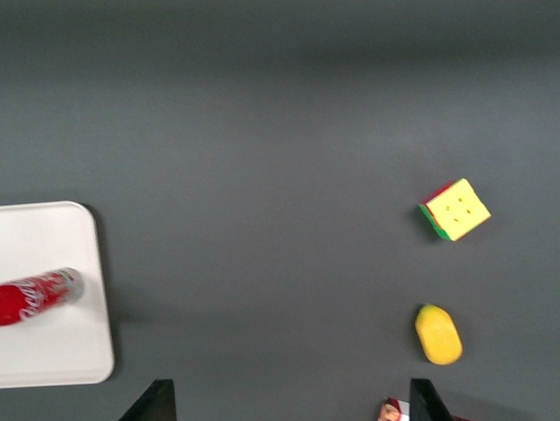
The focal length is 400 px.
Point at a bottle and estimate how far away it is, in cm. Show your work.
Position in the image: (10, 303)
Edge pixels: (24, 279), (33, 316)
Size in the image = √((33 - 24)² + (316 - 279)²) = 38 px
Actual size ≈ 4.8 cm
Depth = focal length · actual size / size in the image = 400 · 4.8 / 38 = 50.5 cm
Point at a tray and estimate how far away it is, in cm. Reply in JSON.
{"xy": [63, 346], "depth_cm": 58.9}
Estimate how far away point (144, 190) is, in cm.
56.1
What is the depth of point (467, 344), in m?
0.569
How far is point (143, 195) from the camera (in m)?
0.562
